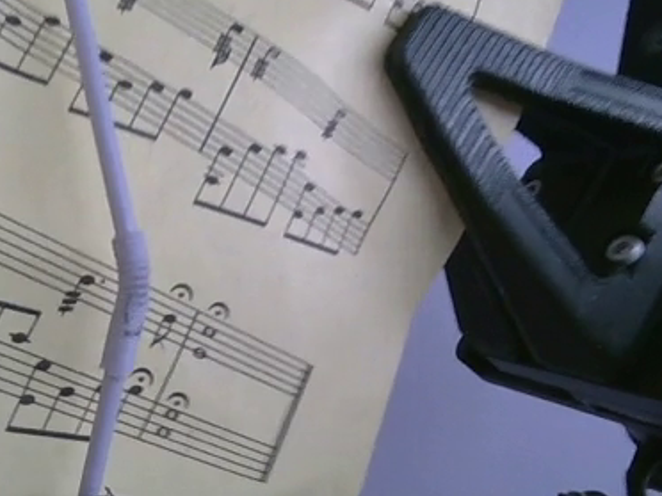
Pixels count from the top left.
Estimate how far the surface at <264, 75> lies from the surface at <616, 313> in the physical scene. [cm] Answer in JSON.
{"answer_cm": 8.2}

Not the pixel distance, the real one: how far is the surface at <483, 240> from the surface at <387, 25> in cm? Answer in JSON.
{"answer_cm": 4.6}

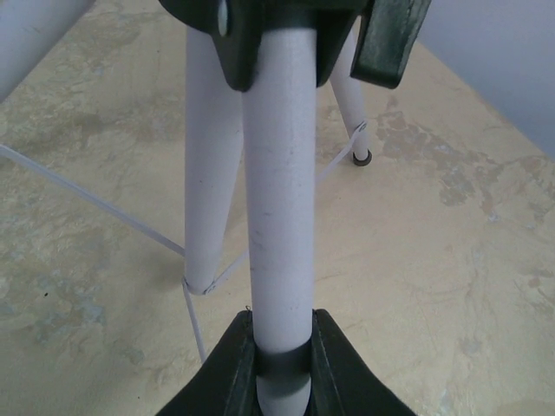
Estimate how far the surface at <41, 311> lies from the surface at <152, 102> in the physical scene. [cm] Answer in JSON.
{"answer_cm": 22.1}

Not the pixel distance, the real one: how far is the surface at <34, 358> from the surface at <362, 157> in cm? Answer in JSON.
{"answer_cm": 32.7}

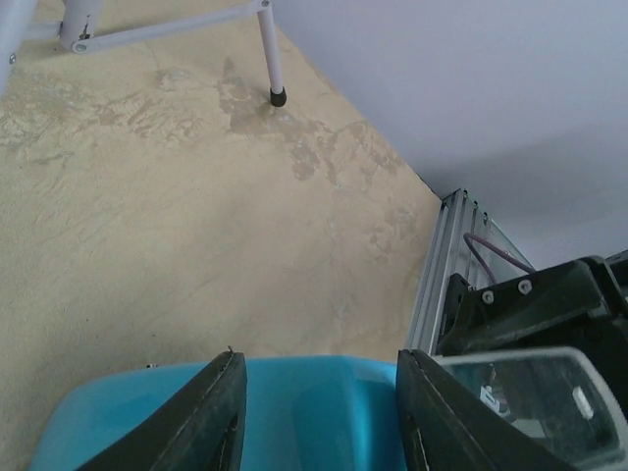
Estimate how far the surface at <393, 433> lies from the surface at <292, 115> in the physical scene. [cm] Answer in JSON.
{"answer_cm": 43.7}

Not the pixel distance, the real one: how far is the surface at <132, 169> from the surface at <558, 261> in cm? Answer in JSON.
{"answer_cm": 75.0}

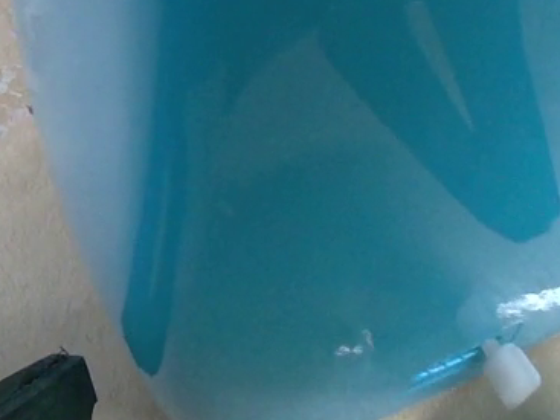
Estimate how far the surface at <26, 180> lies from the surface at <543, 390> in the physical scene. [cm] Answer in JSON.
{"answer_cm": 11.9}

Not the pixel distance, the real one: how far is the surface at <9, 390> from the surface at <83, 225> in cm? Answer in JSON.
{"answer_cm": 4.9}

